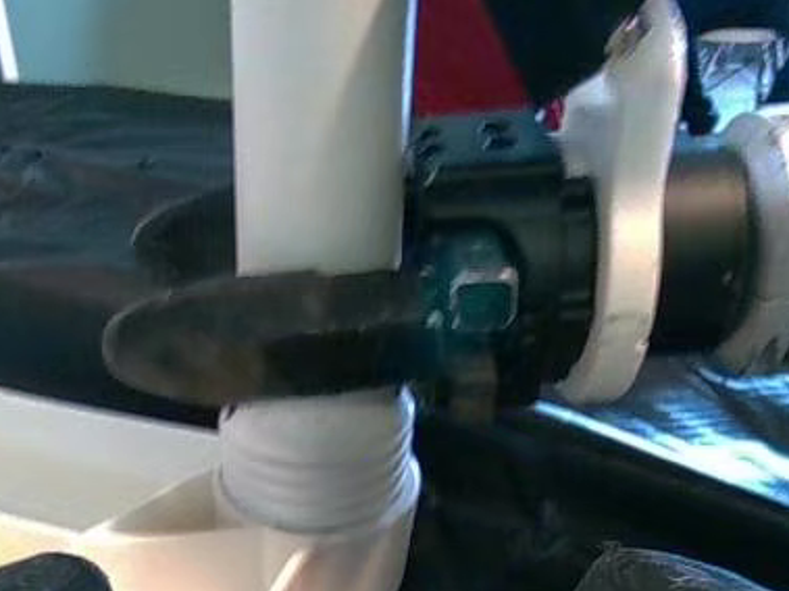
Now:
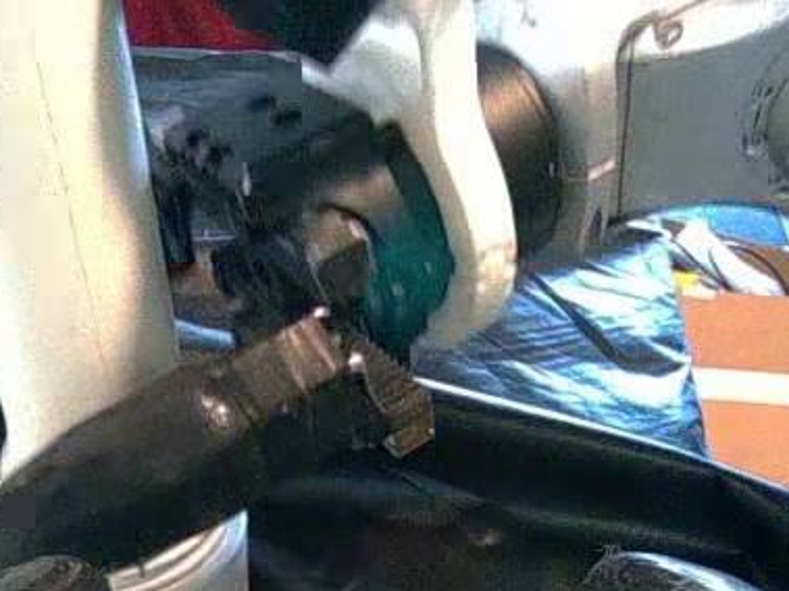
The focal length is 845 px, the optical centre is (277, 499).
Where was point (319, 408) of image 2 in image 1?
moved
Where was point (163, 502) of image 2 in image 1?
moved
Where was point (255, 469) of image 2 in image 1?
moved
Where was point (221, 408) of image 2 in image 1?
moved
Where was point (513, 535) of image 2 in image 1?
hidden
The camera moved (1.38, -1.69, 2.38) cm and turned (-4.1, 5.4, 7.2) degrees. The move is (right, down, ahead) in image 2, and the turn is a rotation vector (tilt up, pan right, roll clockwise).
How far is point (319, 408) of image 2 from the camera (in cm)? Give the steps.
Same point in image 1: it moved, so can't triangulate
Estimated depth ≈ 12.6 cm
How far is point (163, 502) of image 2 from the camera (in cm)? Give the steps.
Same point in image 1: it moved, so can't triangulate
Estimated depth ≈ 12.7 cm
